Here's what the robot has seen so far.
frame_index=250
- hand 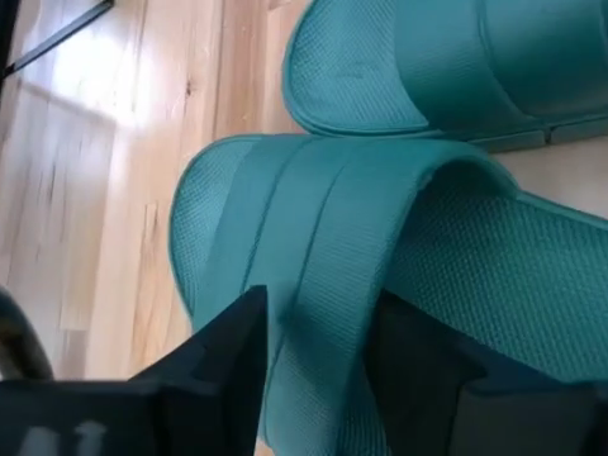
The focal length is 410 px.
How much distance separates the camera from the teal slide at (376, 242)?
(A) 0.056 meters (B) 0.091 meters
B

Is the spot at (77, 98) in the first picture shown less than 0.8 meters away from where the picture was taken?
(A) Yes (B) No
A

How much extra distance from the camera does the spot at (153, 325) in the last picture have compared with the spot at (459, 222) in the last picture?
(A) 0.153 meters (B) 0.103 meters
B

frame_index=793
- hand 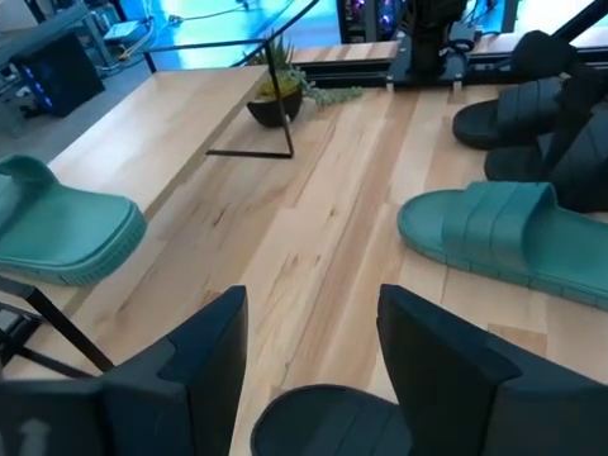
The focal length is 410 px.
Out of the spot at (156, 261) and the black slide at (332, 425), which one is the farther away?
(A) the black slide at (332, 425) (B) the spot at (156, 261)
B

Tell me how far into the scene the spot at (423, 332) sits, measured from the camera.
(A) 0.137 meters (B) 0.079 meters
B

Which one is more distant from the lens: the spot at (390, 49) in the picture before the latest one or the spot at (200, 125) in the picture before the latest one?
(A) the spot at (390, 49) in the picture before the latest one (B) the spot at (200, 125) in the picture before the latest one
B

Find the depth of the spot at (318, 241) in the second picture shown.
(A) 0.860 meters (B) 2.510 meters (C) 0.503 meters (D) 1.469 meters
C

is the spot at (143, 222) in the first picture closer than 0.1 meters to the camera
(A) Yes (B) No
B

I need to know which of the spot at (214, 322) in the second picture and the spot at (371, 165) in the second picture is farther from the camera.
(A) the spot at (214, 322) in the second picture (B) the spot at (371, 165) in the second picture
B

